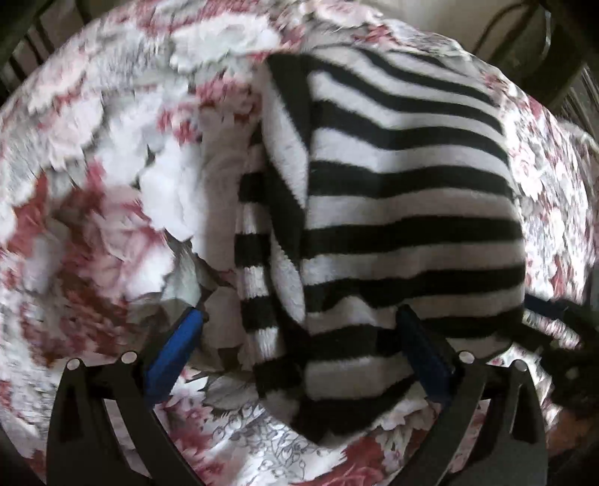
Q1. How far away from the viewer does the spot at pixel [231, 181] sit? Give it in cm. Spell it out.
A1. Thirteen centimetres

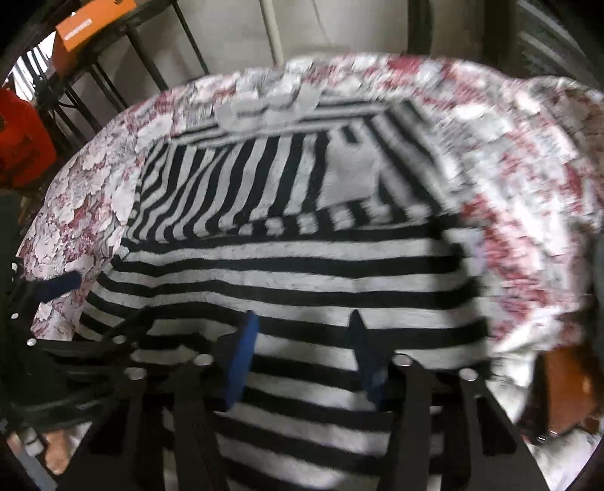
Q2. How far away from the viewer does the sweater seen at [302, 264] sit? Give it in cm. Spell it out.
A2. Eighteen centimetres

